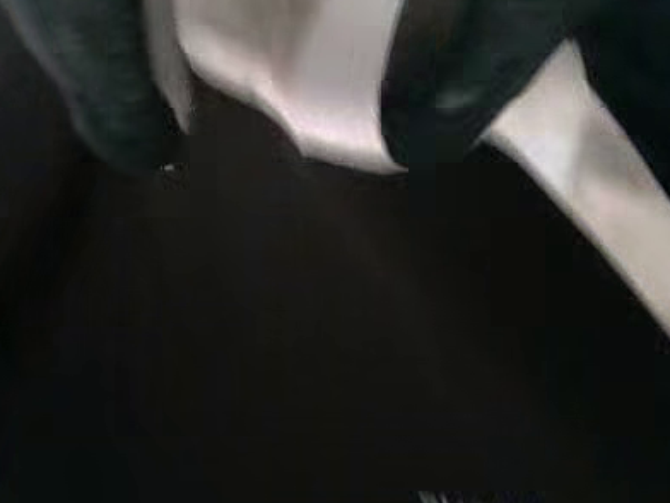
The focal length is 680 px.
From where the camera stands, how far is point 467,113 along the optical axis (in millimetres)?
79

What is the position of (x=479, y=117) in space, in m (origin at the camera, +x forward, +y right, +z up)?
(0.080, 0.017, 0.016)

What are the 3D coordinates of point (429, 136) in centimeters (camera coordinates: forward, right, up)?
(8.5, 1.2, 1.4)

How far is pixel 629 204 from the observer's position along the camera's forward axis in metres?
0.920

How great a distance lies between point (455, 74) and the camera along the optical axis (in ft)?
0.238

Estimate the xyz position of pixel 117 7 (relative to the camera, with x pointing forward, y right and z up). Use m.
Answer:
(0.059, -0.020, 0.022)

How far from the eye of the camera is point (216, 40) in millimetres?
722

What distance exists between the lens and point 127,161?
8.3cm

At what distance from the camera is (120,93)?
6.8 cm

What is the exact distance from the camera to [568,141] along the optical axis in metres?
0.861

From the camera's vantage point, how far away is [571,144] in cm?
86.3

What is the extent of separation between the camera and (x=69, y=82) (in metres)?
0.066
